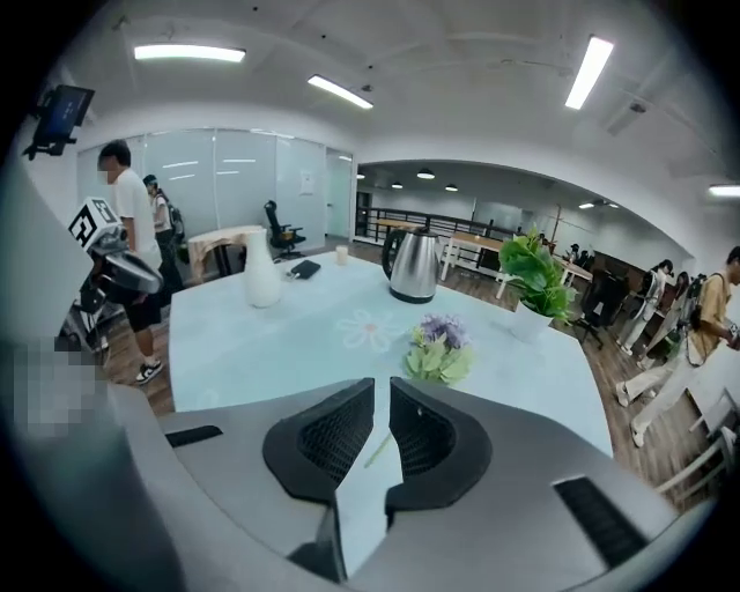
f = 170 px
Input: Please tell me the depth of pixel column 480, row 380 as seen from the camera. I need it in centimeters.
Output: 28.0 cm
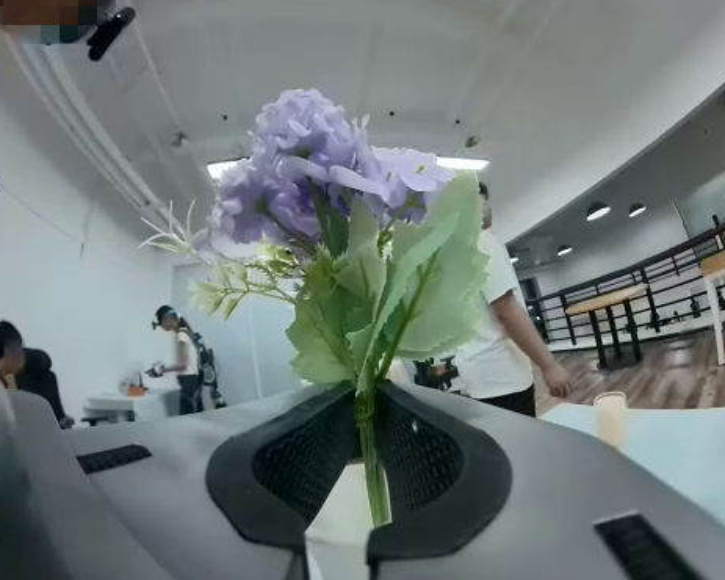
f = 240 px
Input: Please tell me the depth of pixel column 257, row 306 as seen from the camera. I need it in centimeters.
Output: 304.6 cm
